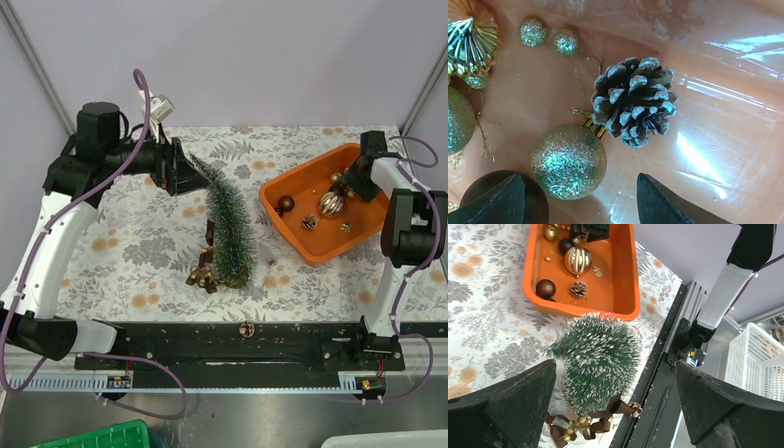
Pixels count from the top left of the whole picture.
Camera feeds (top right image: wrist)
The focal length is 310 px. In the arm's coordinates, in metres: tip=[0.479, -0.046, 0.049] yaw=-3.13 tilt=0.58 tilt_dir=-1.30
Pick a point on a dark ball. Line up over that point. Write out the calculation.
Dark ball: at (535, 205)
Going straight down, the gripper lands at: (578, 183)
Gap right in the image ≈ -0.021 m
Gap up in the image ≈ -0.012 m
Image right, in the arm's axes = (cos(yaw), sin(yaw)) = (cos(-3.13), sin(-3.13)) = (-1.000, -0.012)
Image up, in the arm's axes = (-sin(yaw), cos(yaw)) = (0.012, -1.000)
Move = gap right * image right + gap up * image up = -0.021 * (-1.000, -0.012) + (-0.012) * (0.012, -1.000) = (0.021, 0.012) m
New position = tip + move = (0.479, -0.046) + (0.021, 0.012) = (0.500, -0.034) m
Length of the move = sqrt(0.021^2 + 0.012^2) = 0.024 m
Lined up before moving (within 0.02 m)? 0.024 >= 0.02, so no
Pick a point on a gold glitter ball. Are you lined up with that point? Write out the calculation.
Gold glitter ball: at (569, 162)
Going straight down, the gripper lands at: (578, 183)
Gap right in the image ≈ -0.002 m
Gap up in the image ≈ 0.015 m
Image right, in the arm's axes = (cos(yaw), sin(yaw)) = (cos(-3.13), sin(-3.13)) = (-1.000, -0.012)
Image up, in the arm's axes = (-sin(yaw), cos(yaw)) = (0.012, -1.000)
Move = gap right * image right + gap up * image up = -0.002 * (-1.000, -0.012) + 0.015 * (0.012, -1.000) = (0.002, -0.015) m
New position = tip + move = (0.479, -0.046) + (0.002, -0.015) = (0.481, -0.061) m
Length of the move = sqrt(0.002^2 + (-0.015)^2) = 0.015 m
Lined up (within 0.02 m)? 0.015 < 0.02, so yes
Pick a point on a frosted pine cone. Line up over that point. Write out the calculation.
Frosted pine cone: at (633, 100)
Going straight down, the gripper lands at: (578, 183)
Gap right in the image ≈ 0.024 m
Gap up in the image ≈ 0.042 m
Image right, in the arm's axes = (cos(yaw), sin(yaw)) = (cos(-3.13), sin(-3.13)) = (-1.000, -0.012)
Image up, in the arm's axes = (-sin(yaw), cos(yaw)) = (0.012, -1.000)
Move = gap right * image right + gap up * image up = 0.024 * (-1.000, -0.012) + 0.042 * (0.012, -1.000) = (-0.023, -0.042) m
New position = tip + move = (0.479, -0.046) + (-0.023, -0.042) = (0.456, -0.088) m
Length of the move = sqrt((-0.023)^2 + (-0.042)^2) = 0.048 m
Lined up before moving (within 0.02 m)? 0.048 >= 0.02, so no
